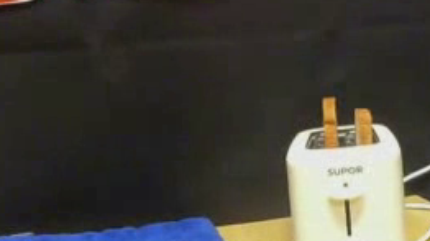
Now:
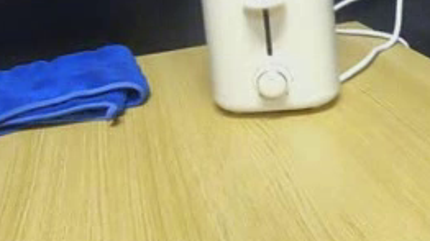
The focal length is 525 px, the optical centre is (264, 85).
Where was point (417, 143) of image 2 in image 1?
out of view
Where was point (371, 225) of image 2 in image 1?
out of view
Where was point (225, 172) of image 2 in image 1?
out of view
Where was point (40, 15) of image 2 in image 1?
[129, 182]
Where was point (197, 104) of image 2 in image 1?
out of view
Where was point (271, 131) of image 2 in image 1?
out of view
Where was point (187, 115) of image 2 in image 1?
out of view
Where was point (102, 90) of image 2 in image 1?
out of view
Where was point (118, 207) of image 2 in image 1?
out of view
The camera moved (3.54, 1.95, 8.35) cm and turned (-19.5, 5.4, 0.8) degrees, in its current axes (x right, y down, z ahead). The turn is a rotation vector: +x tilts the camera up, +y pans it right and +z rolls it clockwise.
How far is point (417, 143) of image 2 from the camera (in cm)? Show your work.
In image 1: out of view, so can't triangulate
Depth ≈ 43.7 cm
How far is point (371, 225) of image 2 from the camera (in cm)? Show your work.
In image 1: out of view, so can't triangulate
Depth ≈ 32.6 cm
